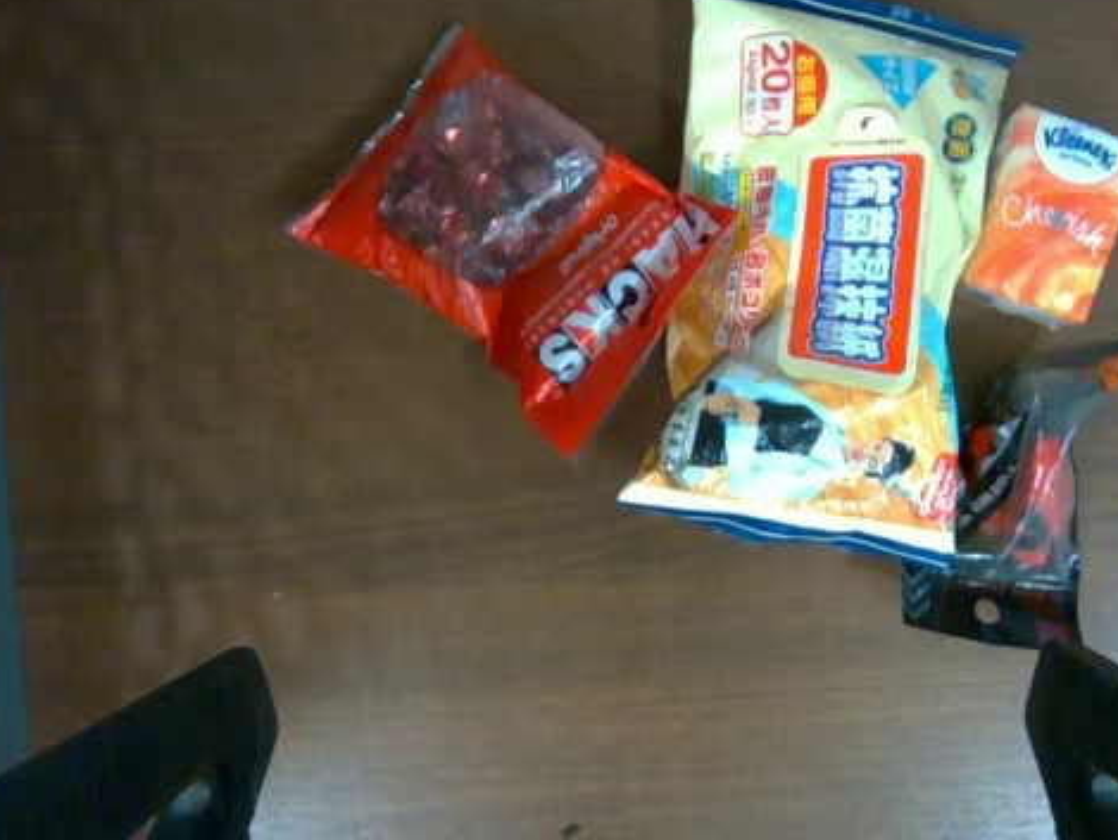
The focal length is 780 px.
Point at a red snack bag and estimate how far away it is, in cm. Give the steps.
Location: (488, 208)
Edges: (388, 123), (655, 338)
Apparent size = sqrt((655 - 388)^2 + (338 - 123)^2) = 343 px
Real size: about 13.6 cm
Depth = focal length * real size / apparent size = 780 * 13.6 / 343 = 30.9 cm
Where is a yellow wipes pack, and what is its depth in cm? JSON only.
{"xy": [848, 89], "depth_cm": 29.5}
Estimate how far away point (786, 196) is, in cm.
30.0
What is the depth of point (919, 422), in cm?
28.6
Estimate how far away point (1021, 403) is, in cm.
29.2
